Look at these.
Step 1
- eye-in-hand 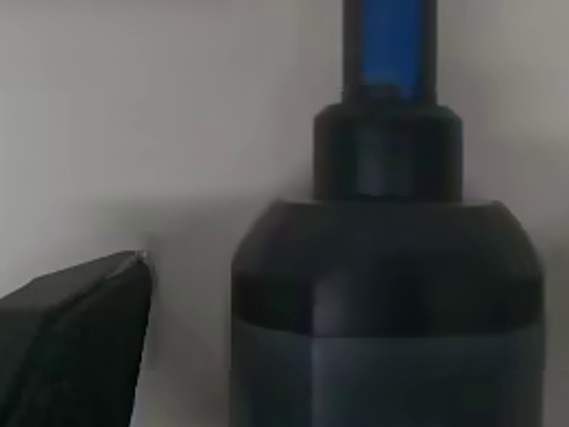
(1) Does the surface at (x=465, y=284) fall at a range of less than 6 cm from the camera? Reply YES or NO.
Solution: NO
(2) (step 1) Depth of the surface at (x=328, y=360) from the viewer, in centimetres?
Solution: 8.3 cm
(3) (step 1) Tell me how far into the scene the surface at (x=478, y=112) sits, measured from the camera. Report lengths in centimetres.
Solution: 10.3 cm
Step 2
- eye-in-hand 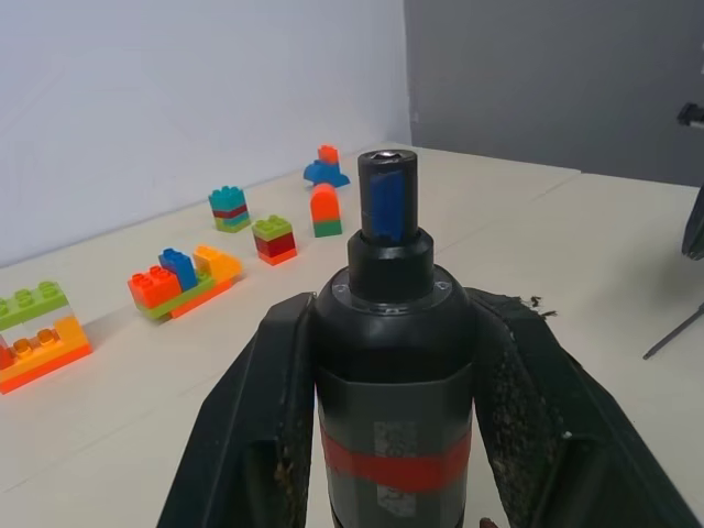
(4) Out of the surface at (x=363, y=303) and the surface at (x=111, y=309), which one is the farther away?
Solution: the surface at (x=111, y=309)
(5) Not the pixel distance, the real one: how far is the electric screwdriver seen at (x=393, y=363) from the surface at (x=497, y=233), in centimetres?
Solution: 39.1 cm
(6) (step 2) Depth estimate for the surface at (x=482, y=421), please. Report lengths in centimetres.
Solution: 8.3 cm
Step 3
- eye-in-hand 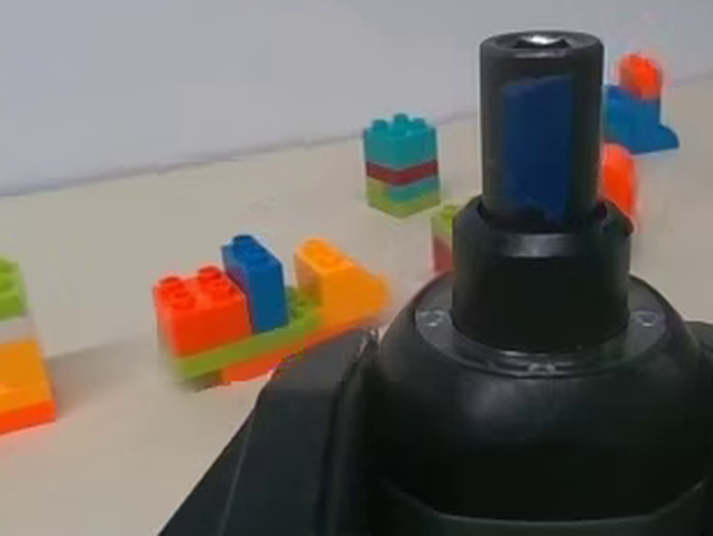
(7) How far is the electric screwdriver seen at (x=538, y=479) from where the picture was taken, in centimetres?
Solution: 7.5 cm
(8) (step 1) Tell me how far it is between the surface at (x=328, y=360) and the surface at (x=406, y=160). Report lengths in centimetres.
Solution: 2.2 cm
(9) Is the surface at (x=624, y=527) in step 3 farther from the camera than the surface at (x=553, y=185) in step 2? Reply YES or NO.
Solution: NO
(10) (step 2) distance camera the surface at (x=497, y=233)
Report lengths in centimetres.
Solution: 43.7 cm
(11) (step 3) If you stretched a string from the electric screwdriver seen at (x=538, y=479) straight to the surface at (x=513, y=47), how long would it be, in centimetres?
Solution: 3.6 cm
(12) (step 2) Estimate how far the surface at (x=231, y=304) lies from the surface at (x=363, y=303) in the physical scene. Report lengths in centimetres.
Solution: 31.8 cm
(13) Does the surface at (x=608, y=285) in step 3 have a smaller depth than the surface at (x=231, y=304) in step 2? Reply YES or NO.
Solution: YES
